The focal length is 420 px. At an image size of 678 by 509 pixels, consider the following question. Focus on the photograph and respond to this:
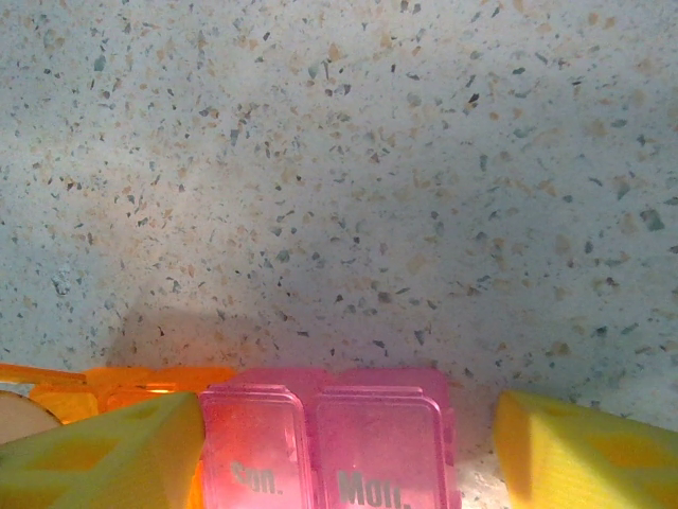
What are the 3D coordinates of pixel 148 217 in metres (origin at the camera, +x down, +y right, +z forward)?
(-0.012, -0.058, 0.125)

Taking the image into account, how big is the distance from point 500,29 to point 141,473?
0.11 meters

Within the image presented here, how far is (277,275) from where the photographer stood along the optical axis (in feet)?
0.37

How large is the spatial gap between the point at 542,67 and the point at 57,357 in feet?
0.55

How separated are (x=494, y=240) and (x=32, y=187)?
0.487ft

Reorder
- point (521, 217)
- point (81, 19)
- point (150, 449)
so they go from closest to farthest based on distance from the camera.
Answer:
point (150, 449), point (521, 217), point (81, 19)

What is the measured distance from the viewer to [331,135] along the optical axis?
10.5 centimetres

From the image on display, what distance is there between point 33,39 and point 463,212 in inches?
5.86

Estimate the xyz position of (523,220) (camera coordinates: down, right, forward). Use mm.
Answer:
(-9, 41, 92)

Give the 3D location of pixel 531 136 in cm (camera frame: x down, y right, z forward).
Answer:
(-2.7, 4.2, 9.0)

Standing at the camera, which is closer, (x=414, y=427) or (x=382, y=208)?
(x=414, y=427)

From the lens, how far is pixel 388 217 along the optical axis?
10.1cm

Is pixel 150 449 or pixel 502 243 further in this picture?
pixel 502 243

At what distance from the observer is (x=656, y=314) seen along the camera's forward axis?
0.09 m

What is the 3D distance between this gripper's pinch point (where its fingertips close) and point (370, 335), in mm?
20

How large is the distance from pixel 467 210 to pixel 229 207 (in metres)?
0.06

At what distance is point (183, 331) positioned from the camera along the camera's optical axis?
123 mm

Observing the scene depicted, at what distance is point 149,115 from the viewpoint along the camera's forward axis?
122mm

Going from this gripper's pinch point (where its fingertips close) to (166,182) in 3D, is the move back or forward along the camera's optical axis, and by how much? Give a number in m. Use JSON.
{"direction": "forward", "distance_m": 0.029}

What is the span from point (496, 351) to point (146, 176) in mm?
109

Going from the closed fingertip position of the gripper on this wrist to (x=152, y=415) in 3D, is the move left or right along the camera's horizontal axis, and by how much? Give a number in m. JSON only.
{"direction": "left", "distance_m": 0.037}

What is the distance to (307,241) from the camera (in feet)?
0.36

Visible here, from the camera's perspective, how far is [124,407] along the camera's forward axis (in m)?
0.08

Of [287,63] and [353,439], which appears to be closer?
[353,439]

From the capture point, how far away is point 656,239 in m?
0.08

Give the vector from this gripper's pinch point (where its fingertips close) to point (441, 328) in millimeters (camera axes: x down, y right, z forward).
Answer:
(-18, 23, 6)

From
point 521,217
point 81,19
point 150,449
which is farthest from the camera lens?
point 81,19
